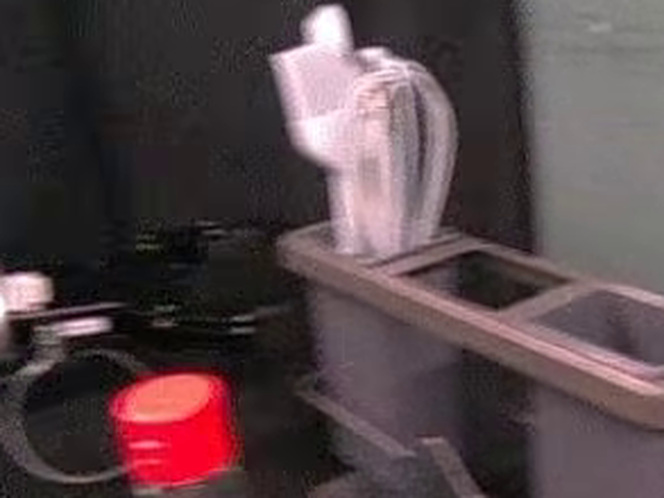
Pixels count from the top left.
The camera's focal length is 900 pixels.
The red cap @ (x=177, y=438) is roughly 3 centimetres across.
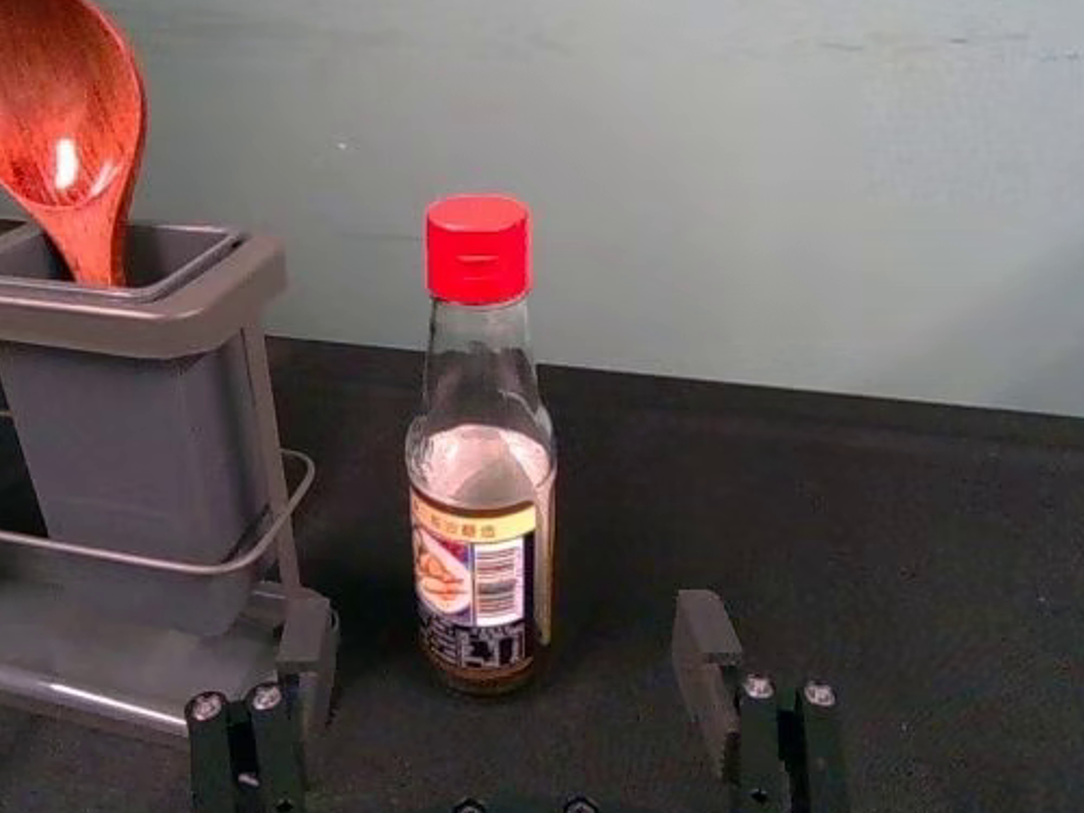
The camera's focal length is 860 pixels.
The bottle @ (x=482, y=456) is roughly 4 centimetres across.
